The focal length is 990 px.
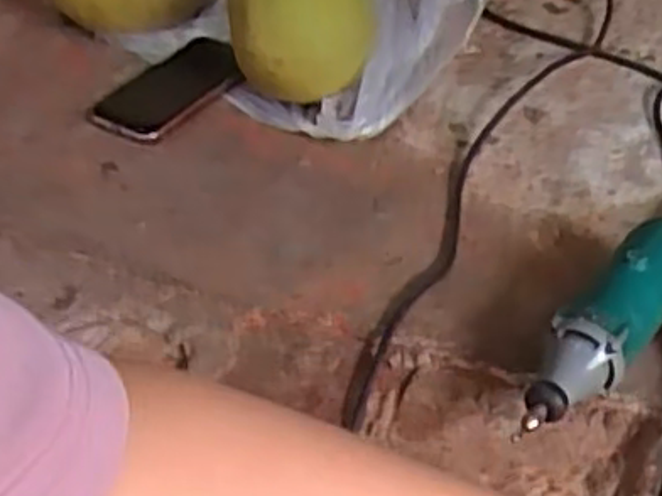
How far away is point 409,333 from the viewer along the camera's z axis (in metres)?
0.643

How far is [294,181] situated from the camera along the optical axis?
77.7 cm

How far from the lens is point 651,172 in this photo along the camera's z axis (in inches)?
31.62

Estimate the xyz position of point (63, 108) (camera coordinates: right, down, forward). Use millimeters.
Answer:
(-228, -118, 883)

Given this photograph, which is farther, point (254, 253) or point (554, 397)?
point (254, 253)

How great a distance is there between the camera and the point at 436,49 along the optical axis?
0.908 metres

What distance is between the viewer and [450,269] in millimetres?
706

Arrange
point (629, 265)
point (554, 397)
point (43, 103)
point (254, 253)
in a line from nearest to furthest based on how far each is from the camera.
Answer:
point (554, 397), point (629, 265), point (254, 253), point (43, 103)

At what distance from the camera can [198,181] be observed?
78.9 centimetres

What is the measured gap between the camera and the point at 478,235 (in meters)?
0.743

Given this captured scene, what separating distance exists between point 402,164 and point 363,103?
0.059 meters

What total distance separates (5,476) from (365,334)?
474mm

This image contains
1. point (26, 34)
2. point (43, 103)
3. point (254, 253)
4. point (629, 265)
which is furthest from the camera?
point (26, 34)

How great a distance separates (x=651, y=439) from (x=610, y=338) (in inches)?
2.70

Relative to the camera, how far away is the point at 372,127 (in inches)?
32.36

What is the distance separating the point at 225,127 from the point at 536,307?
0.328 m

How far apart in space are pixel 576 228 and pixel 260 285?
247 mm

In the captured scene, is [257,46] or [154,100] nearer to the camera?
[257,46]

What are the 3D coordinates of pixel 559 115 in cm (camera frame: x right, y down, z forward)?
(19.9, -11.5, 85.0)

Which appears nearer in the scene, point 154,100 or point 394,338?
point 394,338

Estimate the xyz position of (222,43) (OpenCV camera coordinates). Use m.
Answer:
(-0.097, -0.186, 0.925)

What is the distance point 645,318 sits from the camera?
0.601m

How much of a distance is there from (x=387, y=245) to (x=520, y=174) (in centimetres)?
14.4
